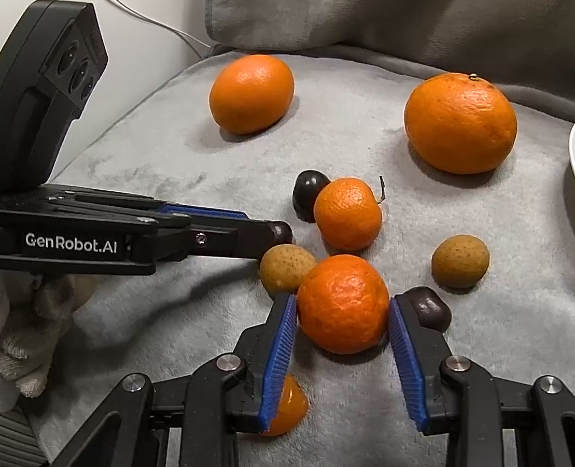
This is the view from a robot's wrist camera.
Query: Give an estimate of the distance between the small orange located at column 343, row 304 and the surface at column 432, row 373.
Result: 1.8in.
Query: Which is farther out, the surface at column 355, row 336 or the surface at column 219, row 36?
Result: The surface at column 219, row 36.
Query: What is the Euclidean distance between the surface at column 345, row 33 and the surface at column 355, row 336?
Result: 12.1in.
Query: At what distance from the camera does the small orange located at column 343, row 304 appear?
Result: 4.4in.
Query: Where along the depth axis is the surface at column 432, row 373, counting from the camera?
Result: 2.8in.
Query: Depth of the surface at column 451, row 112 from the viewer?
Result: 5.7in.
Query: How far does the camera sit from the surface at column 350, row 425?
Result: 4.2in.
Query: Between the surface at column 90, row 201 and the surface at column 345, row 33, which is further from where the shot was taken?
Result: The surface at column 345, row 33.
